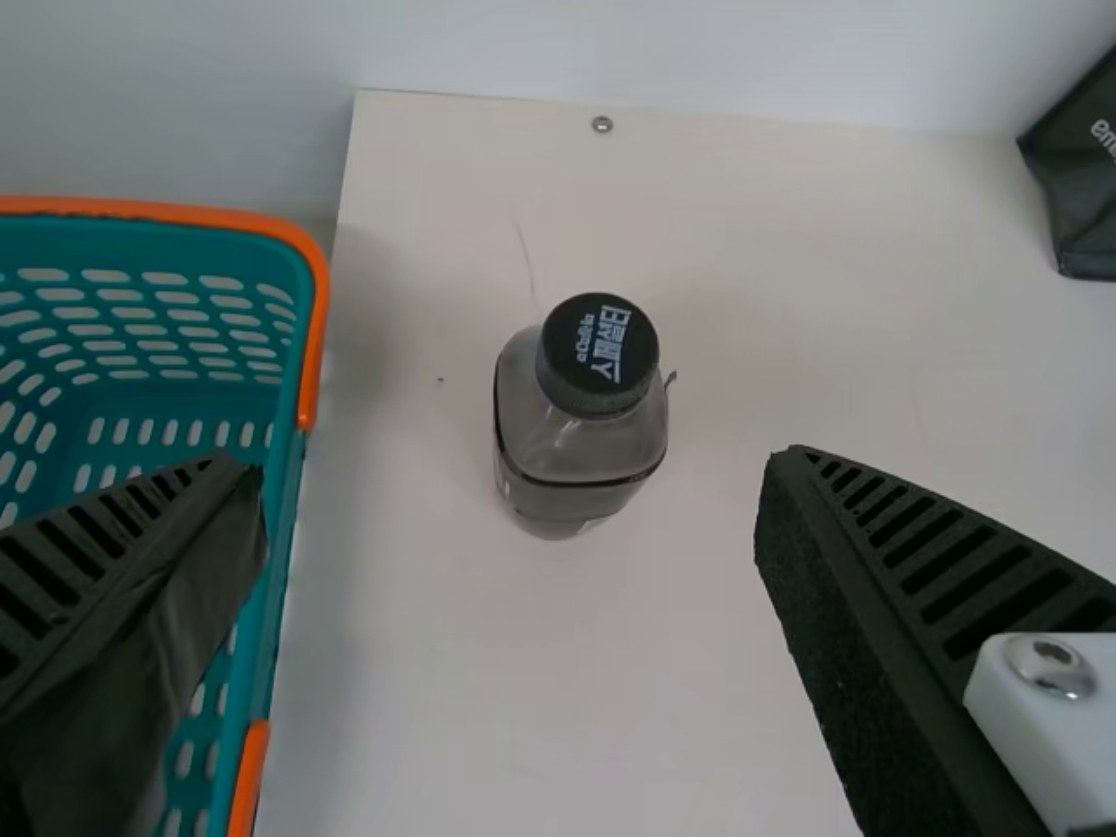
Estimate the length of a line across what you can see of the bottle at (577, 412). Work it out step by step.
Physical span: about 6.5 cm
Edges: (492, 412), (668, 412)
Apparent span = 668 - 492 = 176 px
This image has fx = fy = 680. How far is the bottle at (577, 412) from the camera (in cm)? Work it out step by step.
Depth = focal length * physical span / apparent span = 680 * 6.5 / 176 = 25.1 cm
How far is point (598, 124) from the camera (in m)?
0.473
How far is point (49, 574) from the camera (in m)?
0.080
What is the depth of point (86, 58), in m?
0.436
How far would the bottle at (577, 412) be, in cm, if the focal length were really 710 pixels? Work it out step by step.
Depth = focal length * physical span / apparent span = 710 * 6.5 / 176 = 26.2 cm
